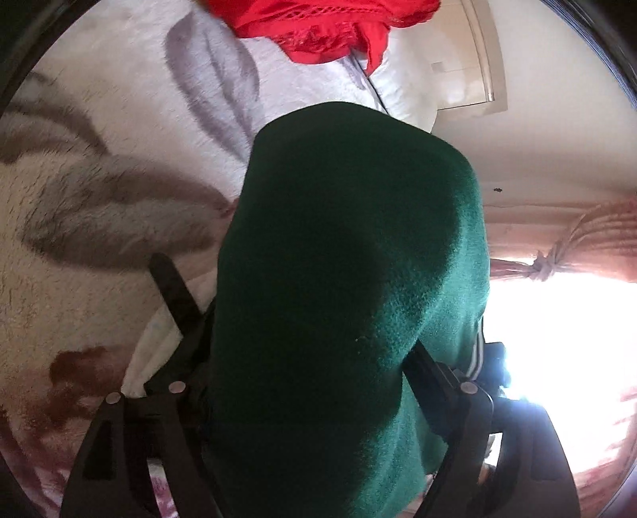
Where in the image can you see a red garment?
[318,28]

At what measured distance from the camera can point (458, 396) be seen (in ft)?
0.216

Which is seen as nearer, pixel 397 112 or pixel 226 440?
pixel 226 440

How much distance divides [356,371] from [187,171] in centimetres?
22.2

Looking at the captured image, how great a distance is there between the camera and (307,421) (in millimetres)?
62

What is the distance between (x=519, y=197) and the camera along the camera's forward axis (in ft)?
3.848

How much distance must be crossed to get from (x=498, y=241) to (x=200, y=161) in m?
1.441

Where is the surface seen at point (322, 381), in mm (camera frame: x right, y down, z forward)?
(1, 33, 67)

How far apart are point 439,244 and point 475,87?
3.593 ft

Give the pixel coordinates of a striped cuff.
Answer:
[473, 358]

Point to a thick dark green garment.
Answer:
[350, 259]

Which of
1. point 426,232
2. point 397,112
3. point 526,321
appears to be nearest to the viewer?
point 426,232

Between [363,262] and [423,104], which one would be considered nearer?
[363,262]

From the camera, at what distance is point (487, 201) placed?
129.7 cm

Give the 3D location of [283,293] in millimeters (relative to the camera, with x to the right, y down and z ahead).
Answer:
(-11, 8, 75)

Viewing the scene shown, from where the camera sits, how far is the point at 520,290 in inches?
37.46

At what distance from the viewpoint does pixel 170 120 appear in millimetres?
168

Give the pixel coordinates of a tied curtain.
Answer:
(557, 259)

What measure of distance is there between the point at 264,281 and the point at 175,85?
0.782 ft

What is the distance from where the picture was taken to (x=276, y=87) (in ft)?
0.903

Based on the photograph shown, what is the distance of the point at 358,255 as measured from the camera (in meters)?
0.075
